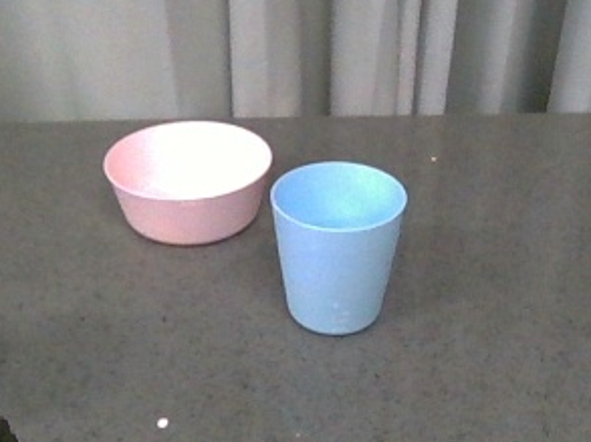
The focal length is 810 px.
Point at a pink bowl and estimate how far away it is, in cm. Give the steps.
Position in the image: (186, 180)
Opposite edges: (111, 182), (263, 182)
Size in pixels = 263 − 111 = 152 px
Real size ≈ 11.2 cm
Distance = focal length × real size / size in pixels = 810 × 11.2 / 152 = 59.7 cm
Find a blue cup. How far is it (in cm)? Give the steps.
Position in the image: (339, 210)
Opposite edges: (338, 162), (338, 334)
Size in pixels = 334 − 162 = 172 px
Real size ≈ 10.4 cm
Distance = focal length × real size / size in pixels = 810 × 10.4 / 172 = 49.0 cm
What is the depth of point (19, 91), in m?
0.73
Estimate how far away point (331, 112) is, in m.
0.75
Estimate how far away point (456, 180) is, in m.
0.63
